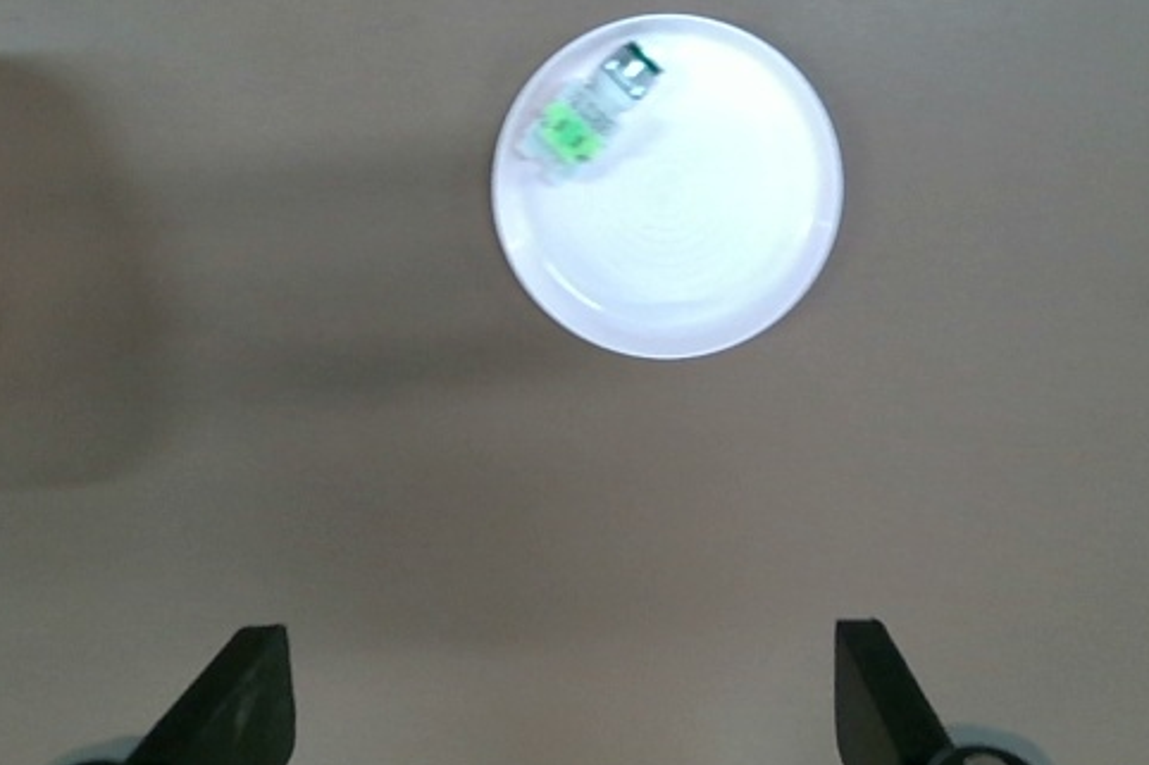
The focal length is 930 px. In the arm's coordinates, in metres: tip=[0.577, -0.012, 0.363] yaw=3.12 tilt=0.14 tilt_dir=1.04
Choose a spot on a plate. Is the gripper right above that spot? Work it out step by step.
Plate: pixel (680, 241)
Spot straight below the gripper: (644, 256)
Gap right in the image ≈ 0.020 m
Gap up in the image ≈ 0.007 m
Image right, in the arm's axes = (cos(yaw), sin(yaw)) = (cos(3.12), sin(3.12)) = (-1.000, 0.022)
Image up, in the arm's axes = (-sin(yaw), cos(yaw)) = (-0.022, -1.000)
Move = gap right · image right + gap up · image up = 0.020 · (-1.000, 0.022) + 0.007 · (-0.022, -1.000) = (-0.020, -0.007) m
New position = tip + move = (0.577, -0.012) + (-0.020, -0.007) = (0.557, -0.019) m
Distance to move = √((-0.020)² + (-0.007)²) = 0.021 m
Lined up (within 0.02 m)? 0.021 ≥ 0.02, so no
